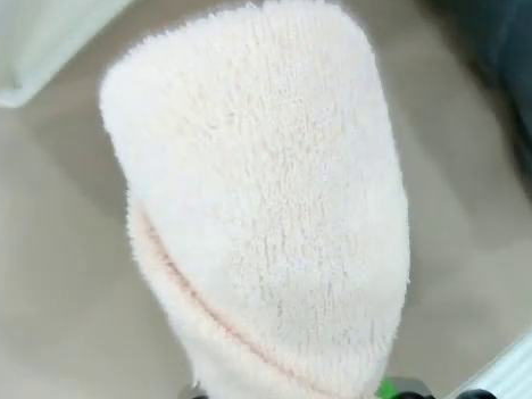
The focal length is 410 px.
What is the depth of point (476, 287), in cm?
24.6
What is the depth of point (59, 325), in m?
0.22
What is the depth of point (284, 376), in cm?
9.4
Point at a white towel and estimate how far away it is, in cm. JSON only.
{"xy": [246, 116], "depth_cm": 7.8}
